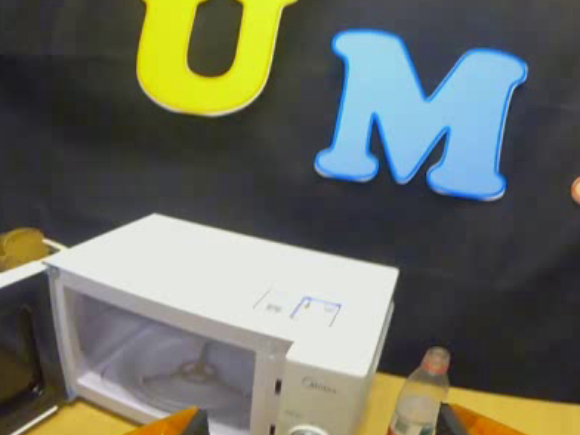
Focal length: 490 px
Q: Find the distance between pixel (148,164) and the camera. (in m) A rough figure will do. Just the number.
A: 0.87
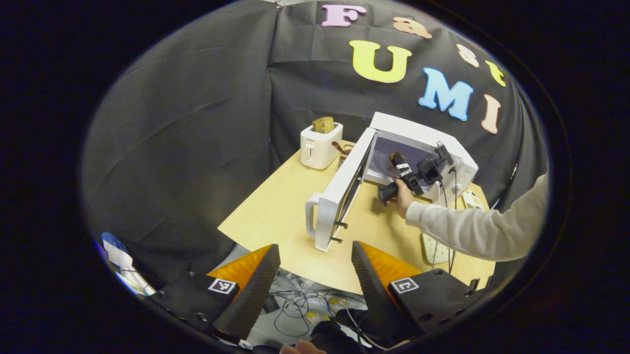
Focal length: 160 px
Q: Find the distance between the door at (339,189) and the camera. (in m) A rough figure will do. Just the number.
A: 0.25
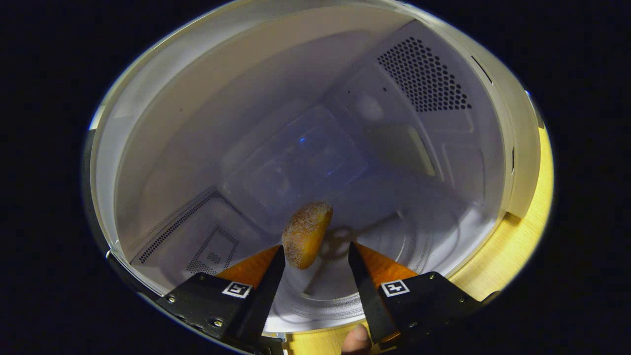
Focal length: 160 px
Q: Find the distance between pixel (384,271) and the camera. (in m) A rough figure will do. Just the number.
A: 0.09
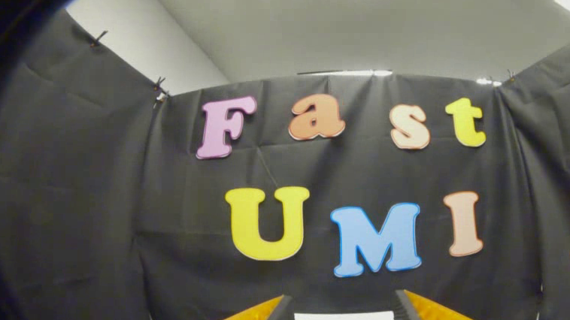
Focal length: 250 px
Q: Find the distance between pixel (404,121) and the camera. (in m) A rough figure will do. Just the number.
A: 1.02
